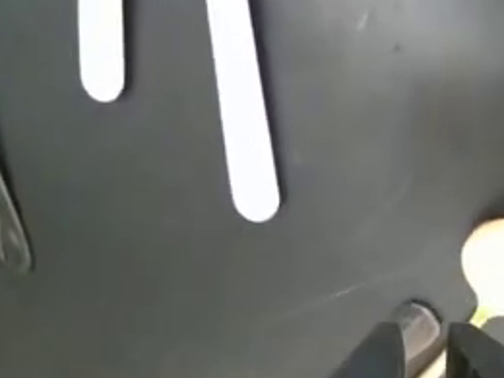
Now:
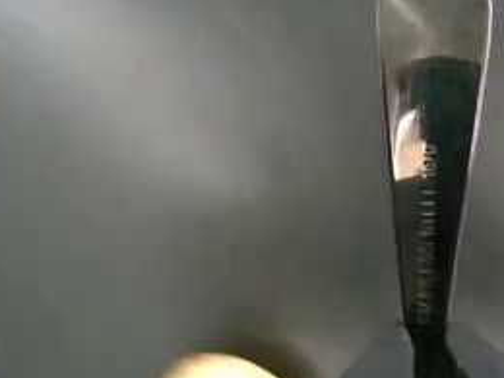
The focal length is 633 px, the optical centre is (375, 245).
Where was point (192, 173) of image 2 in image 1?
out of view
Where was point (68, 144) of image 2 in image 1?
[404, 15]
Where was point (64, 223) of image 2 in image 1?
[391, 86]
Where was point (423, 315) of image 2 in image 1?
moved
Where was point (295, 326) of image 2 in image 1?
out of view
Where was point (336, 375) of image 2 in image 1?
out of view
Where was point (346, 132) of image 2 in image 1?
out of view
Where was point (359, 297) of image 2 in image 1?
out of view
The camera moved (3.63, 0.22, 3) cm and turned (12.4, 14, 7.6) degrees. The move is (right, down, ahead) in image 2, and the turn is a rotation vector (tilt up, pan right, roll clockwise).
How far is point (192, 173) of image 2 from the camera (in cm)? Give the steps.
Match in image 1: out of view, so can't triangulate
Depth: about 16.8 cm
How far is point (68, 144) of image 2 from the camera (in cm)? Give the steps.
Match in image 1: (404, 15)
Lens distortion: small
Without the rotation = (404, 15) rotated by (-12.4, -14, -7.6) degrees = (229, 166)
Disparity in x = 229 - 68 = 161 px
Pixels from centre = 229 - 375 = -146 px
Depth = (focal length * move right - pixels from centre * move ahead) / disparity = (633 * 3.63 - (-146) * 3) / 161 = (2297.79 - (-438)) / 161 = 2735.79 / 161 = 17.0 cm
